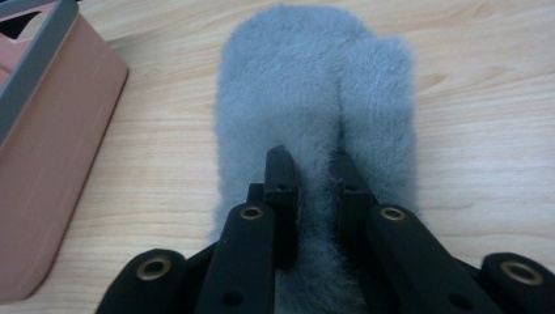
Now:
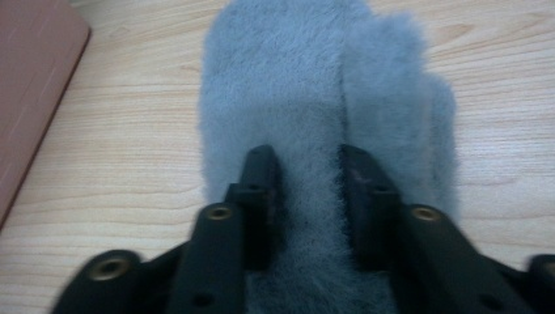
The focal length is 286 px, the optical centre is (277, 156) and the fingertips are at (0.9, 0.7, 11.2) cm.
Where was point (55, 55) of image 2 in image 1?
[103, 95]
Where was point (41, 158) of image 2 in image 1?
[92, 181]
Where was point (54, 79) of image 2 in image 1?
[101, 114]
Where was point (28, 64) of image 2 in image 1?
[83, 105]
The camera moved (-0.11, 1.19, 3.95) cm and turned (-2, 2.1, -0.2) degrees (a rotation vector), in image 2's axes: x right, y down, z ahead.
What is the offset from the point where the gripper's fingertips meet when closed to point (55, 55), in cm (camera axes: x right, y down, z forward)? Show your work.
Match in image 1: (103, 95)
Lens distortion: small
Without the rotation = (103, 95) rotated by (2, -2.1, 0.2) degrees = (87, 82)
Disparity in x = 87 - 55 = 32 px
Pixels from centre = 87 - 277 = -190 px
Depth = (focal length * move right - pixels from centre * move ahead) / disparity = (286 * (-0.11) - (-190) * 3.95) / 32 = (-31.46 - (-750.5)) / 32 = 719.04 / 32 = 22.5 cm
Right of the camera: about -17.7 cm
Down from the camera: about -8.0 cm
Offset = (right, down, depth) - fingertips = (-17.7, -8.0, 22.5) - (0.9, 0.7, 11.2) = (-18.6, -8.7, 11.3) cm
Is that point where the fingertips would close? no
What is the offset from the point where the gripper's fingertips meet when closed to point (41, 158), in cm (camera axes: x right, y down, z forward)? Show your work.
Match in image 1: (92, 181)
Lens distortion: small
Without the rotation = (92, 181) rotated by (2, -2.1, 0.2) degrees = (77, 171)
Disparity in x = 77 - 41 = 36 px
Pixels from centre = 77 - 277 = -200 px
Depth = (focal length * move right - pixels from centre * move ahead) / disparity = (286 * (-0.11) - (-200) * 3.95) / 36 = (-31.46 - (-790)) / 36 = 758.54 / 36 = 21.1 cm
Right of the camera: about -17.6 cm
Down from the camera: about 0.2 cm
Offset = (right, down, depth) - fingertips = (-17.6, 0.2, 21.1) - (0.9, 0.7, 11.2) = (-18.5, -0.5, 9.9) cm
Is that point where the fingertips would close? no
